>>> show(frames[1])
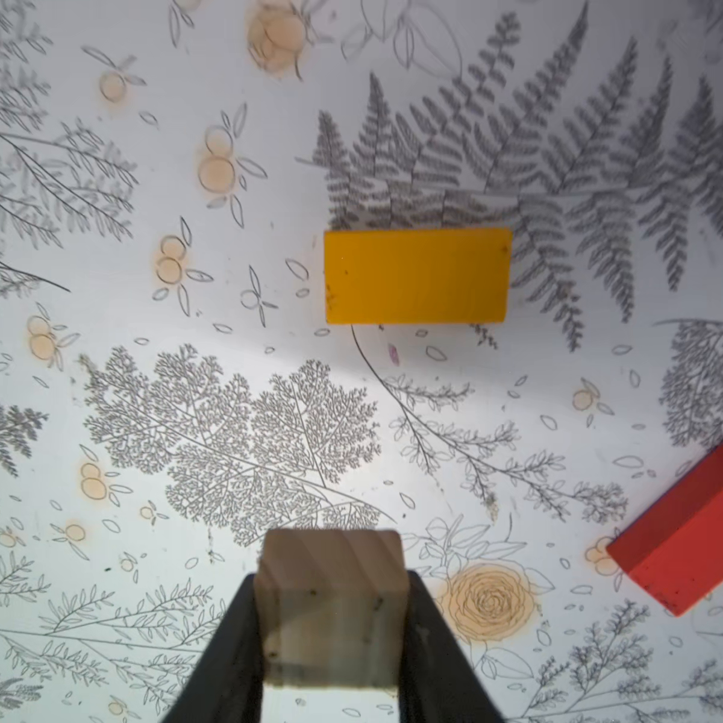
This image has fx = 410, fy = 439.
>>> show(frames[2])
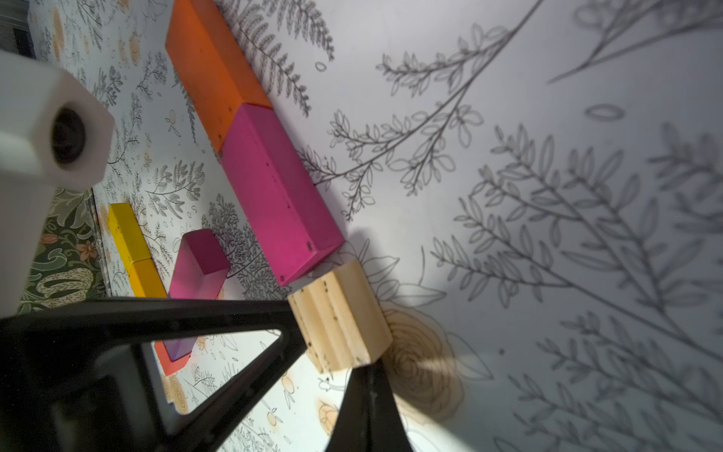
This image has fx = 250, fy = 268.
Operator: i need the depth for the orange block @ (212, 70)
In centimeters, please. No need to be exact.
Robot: 10
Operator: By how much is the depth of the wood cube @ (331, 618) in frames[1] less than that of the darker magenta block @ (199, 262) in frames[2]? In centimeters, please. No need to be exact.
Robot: 6
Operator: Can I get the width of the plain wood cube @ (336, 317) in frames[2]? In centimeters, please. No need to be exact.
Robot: 3
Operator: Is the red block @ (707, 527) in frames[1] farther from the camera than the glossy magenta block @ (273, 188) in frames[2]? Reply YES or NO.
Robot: YES.
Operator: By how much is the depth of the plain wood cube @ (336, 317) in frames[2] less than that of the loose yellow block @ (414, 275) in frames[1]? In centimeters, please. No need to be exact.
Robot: 5
